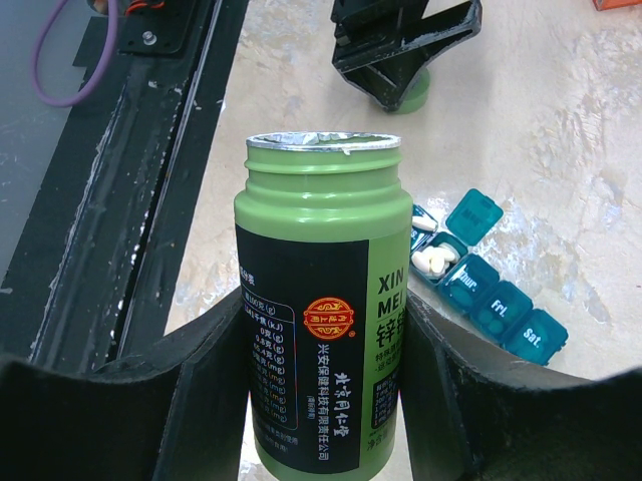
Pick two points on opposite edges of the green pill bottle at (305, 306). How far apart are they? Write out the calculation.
Physical size ≈ 4.4 cm
Edge pixels: (243, 306), (404, 306)
Size in the image = 404 − 243 = 161 px
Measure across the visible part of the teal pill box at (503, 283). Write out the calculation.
Physical size ≈ 10.8 cm
Edge pixels: (447, 231), (565, 341)
Size in the image = √((565 − 447)² + (341 − 231)²) = 161 px
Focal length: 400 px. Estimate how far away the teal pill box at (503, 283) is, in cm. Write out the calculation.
Distance = focal length × physical size ÷ size in the image = 400 × 10.8 ÷ 161 = 26.8 cm
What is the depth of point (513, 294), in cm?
27.6
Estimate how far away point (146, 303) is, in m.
0.329
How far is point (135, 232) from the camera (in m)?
0.343
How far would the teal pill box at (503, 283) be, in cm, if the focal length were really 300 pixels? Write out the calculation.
Distance = focal length × physical size ÷ size in the image = 300 × 10.8 ÷ 161 = 20.1 cm
